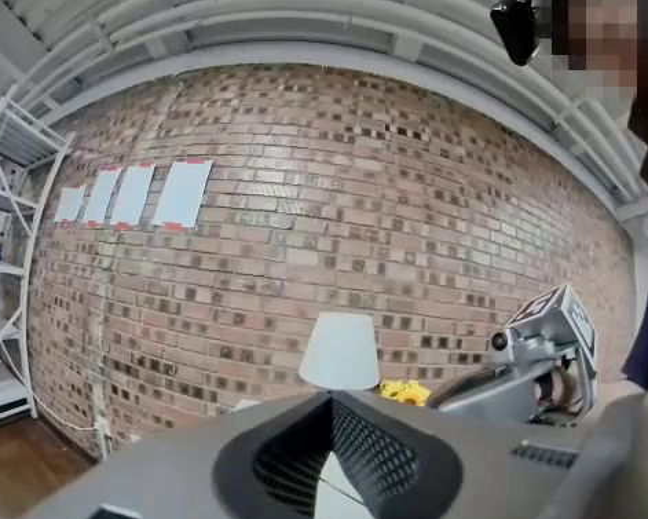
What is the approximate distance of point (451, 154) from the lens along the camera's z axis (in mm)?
857

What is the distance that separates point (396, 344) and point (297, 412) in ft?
2.28

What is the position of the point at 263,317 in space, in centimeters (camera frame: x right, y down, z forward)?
(-20.6, 19.3, 66.8)

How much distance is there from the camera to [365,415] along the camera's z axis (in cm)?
7.7

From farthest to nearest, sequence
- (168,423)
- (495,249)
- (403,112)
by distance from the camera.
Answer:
(403,112) > (495,249) > (168,423)

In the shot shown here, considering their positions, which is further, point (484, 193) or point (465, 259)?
point (484, 193)

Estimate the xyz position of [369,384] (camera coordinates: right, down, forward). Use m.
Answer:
(0.107, 0.288, 0.421)

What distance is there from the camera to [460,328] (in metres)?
0.70

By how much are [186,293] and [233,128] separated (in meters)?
0.72

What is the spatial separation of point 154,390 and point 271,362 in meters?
0.51

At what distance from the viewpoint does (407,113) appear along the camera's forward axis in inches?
35.00

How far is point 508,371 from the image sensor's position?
0.400 ft

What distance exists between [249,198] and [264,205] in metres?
0.07

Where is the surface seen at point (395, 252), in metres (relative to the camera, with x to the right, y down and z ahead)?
(0.260, -0.028, 0.740)

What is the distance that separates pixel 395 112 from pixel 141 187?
1.21 metres

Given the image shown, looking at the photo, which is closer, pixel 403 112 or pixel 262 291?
pixel 262 291

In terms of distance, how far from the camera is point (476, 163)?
863mm

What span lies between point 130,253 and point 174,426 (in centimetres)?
72.5

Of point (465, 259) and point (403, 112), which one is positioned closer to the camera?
point (465, 259)

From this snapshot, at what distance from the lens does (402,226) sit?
0.76m

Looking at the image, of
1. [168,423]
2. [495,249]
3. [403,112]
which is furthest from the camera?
[403,112]

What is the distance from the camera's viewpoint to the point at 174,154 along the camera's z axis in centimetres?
78.1

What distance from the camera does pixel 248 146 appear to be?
79.8 centimetres
